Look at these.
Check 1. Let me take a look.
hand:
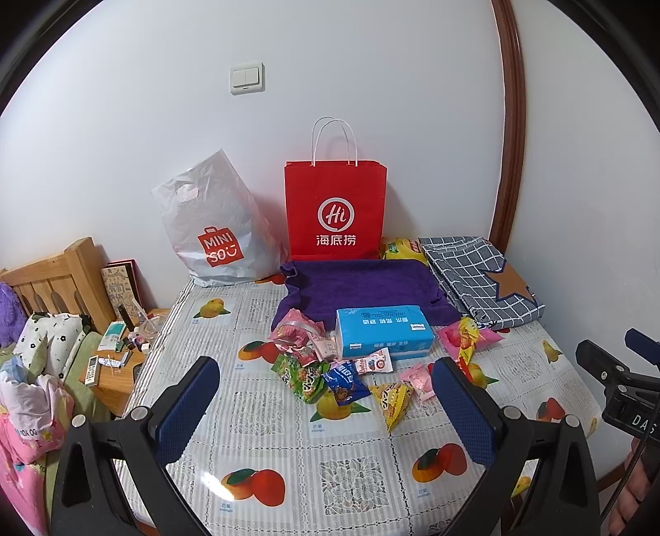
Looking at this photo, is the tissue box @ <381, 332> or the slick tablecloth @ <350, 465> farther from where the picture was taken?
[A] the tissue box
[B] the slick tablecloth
[A]

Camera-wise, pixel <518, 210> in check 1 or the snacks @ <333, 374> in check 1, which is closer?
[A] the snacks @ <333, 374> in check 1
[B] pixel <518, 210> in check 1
[A]

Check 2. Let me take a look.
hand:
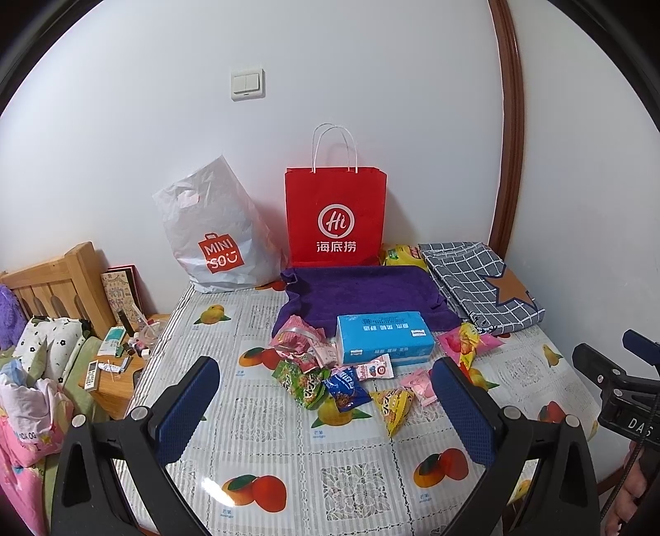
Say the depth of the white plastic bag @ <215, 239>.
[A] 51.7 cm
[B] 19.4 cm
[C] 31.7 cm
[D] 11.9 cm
[A]

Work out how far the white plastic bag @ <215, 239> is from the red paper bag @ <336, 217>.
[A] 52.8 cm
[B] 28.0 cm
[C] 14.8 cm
[B]

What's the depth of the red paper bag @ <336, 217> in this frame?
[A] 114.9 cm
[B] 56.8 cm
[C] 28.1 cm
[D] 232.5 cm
[B]

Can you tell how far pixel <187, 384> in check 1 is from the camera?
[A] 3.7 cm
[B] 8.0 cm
[B]

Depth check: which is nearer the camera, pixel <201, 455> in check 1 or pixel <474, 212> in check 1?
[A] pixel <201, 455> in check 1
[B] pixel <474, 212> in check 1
[A]

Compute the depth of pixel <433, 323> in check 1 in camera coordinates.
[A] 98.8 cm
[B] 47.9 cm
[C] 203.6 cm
[B]

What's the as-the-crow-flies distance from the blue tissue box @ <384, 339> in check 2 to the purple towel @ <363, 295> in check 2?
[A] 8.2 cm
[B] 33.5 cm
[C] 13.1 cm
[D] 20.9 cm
[D]

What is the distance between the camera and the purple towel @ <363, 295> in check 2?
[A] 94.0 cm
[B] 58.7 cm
[B]

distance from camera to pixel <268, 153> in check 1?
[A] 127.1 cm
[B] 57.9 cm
[B]

